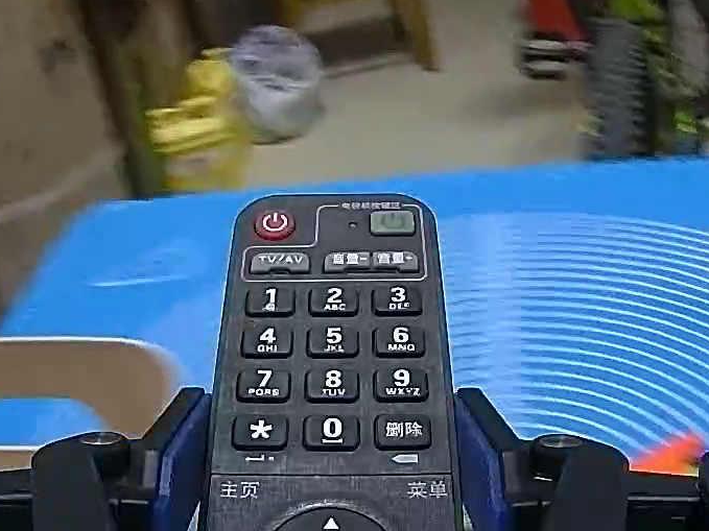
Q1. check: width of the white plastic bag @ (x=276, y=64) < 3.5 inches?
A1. No

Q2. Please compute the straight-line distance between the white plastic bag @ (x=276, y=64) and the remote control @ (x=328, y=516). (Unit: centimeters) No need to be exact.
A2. ~179 centimeters

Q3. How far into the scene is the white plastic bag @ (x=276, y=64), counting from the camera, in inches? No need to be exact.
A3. ~72 inches

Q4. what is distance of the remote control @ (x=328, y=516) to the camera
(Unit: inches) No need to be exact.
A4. ~4 inches

